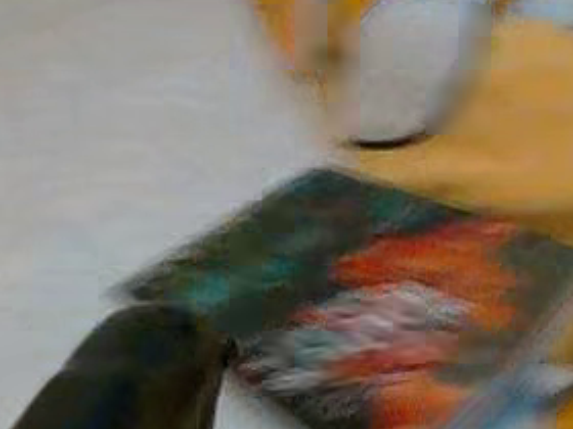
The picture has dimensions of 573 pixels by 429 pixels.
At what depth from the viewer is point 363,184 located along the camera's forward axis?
1.473 feet

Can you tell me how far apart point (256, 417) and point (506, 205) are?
0.493 ft

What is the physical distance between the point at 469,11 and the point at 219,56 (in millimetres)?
308

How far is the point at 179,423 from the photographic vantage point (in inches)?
3.39

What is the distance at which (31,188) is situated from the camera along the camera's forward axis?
1.841 ft

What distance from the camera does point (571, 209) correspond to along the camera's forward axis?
0.345 metres

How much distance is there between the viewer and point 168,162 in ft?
1.812

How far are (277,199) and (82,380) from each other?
0.384 meters

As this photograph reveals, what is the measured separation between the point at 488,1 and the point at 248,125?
0.233 m

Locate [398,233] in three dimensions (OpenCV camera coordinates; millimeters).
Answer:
(54, 10, 399)

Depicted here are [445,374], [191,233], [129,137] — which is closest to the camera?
[445,374]

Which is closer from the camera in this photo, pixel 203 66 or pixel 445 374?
pixel 445 374

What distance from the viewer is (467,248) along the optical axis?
0.371 m

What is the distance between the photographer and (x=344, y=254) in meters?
0.398

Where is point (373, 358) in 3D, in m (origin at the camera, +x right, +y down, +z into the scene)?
(0.035, 0.059, 0.333)

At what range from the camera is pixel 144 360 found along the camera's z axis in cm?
8.5

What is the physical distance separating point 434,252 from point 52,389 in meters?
0.309

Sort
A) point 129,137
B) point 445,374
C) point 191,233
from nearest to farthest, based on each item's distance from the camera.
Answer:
point 445,374
point 191,233
point 129,137

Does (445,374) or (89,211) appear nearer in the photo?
(445,374)

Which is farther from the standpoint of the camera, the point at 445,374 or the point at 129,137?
the point at 129,137

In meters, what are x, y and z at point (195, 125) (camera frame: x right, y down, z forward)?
(-0.060, -0.060, 0.594)

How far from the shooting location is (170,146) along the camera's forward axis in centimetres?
57.3

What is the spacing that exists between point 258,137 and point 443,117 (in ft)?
0.547
